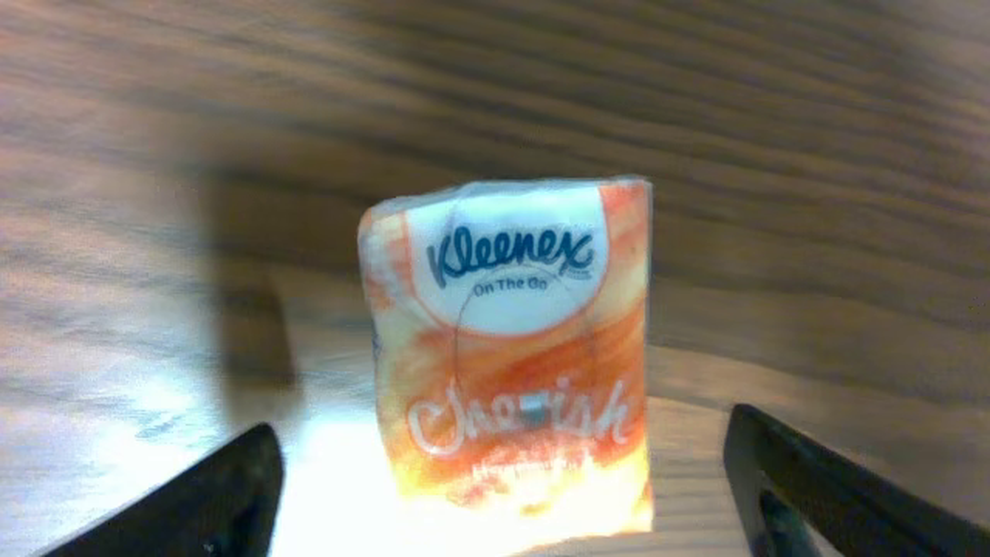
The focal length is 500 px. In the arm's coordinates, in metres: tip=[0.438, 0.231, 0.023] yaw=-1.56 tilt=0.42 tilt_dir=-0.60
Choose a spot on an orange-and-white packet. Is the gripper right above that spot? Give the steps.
Orange-and-white packet: pixel (506, 262)
Spot straight below the gripper: (489, 460)
Error right in the picture ≈ -0.001 m
Error up in the picture ≈ 0.038 m
Picture right, in the arm's axes = (cos(yaw), sin(yaw)) = (cos(-1.56), sin(-1.56)) = (0.011, -1.000)
Picture up, in the arm's axes = (-sin(yaw), cos(yaw)) = (1.000, 0.011)
Move = error right * picture right + error up * picture up = -0.001 * (0.011, -1.000) + 0.038 * (1.000, 0.011) = (0.038, 0.001) m
Target = tip + move = (0.438, 0.231) + (0.038, 0.001) = (0.476, 0.232) m
Length of the move = sqrt(0.038^2 + 0.001^2) = 0.038 m
Lined up (within 0.02 m)? 0.038 >= 0.02, so no
